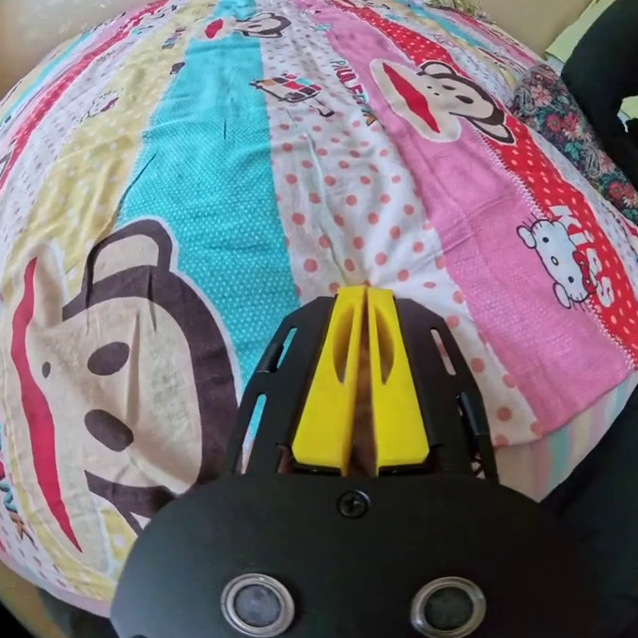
| Euclidean point (406, 194)–point (239, 137) (cm) | 15 |
| farther-by point (508, 78) vs point (239, 137) (cm) | 13 |
| camera proximity point (148, 399) vs point (406, 194) | point (148, 399) |
| distance from camera to point (543, 330) (cm) | 15 |
| point (467, 211) vs point (481, 363) depth delta (cm) | 4 |
| point (543, 330) / point (148, 399) distance (cm) | 25 |
